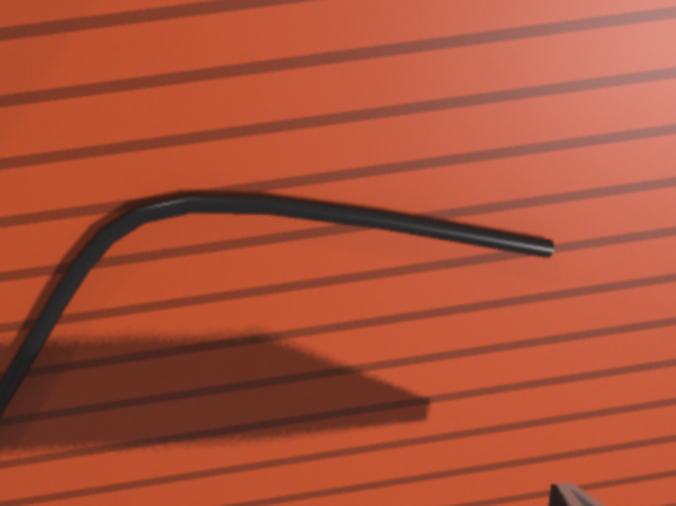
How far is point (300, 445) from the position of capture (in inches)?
5.49

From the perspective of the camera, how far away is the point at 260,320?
0.417 ft

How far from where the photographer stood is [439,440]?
0.14m

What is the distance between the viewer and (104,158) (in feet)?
0.37

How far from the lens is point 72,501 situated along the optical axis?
0.454 feet

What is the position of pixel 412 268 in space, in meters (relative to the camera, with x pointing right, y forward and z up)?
(0.013, 0.127, -0.003)

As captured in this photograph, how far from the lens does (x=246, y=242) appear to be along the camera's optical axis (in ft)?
0.40

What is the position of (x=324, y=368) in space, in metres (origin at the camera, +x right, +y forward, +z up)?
(-0.003, 0.133, -0.022)

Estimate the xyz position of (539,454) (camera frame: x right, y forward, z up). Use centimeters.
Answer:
(4.2, 14.7, -4.2)

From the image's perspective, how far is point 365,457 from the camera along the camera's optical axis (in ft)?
0.47

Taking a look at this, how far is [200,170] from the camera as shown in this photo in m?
0.12

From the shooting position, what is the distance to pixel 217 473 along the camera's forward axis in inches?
5.50
